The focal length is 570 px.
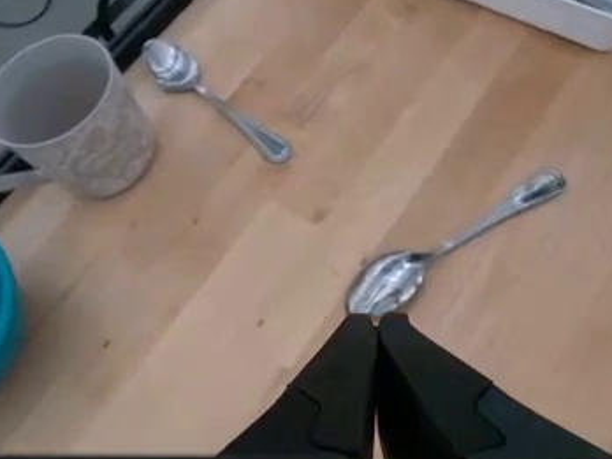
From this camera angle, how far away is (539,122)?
431 mm

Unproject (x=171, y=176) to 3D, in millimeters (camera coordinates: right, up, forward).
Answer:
(-112, 44, 477)

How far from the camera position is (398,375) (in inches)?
3.17

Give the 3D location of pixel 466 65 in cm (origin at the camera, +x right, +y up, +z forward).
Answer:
(13.2, 13.4, 46.7)

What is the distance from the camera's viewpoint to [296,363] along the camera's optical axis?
38.7 centimetres

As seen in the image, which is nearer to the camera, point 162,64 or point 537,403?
point 537,403

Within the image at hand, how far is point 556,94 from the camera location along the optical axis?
0.44 meters

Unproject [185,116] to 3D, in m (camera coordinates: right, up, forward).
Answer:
(-0.105, 0.098, 0.501)

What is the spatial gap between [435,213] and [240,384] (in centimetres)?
18.4

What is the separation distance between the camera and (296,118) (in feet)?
1.57

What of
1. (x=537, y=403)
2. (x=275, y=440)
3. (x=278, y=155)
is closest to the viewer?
(x=275, y=440)

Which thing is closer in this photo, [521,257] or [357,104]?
[521,257]

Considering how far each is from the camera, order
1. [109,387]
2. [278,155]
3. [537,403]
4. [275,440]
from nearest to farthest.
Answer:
[275,440], [537,403], [109,387], [278,155]

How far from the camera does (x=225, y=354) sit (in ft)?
1.31

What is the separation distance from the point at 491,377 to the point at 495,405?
1.028 ft

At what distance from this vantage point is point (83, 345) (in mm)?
425

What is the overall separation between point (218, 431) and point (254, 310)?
0.283ft

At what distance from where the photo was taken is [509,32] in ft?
1.55

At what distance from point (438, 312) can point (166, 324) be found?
0.645 ft

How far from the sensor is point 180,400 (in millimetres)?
391

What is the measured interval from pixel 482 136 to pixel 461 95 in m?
0.04

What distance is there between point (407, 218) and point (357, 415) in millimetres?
359
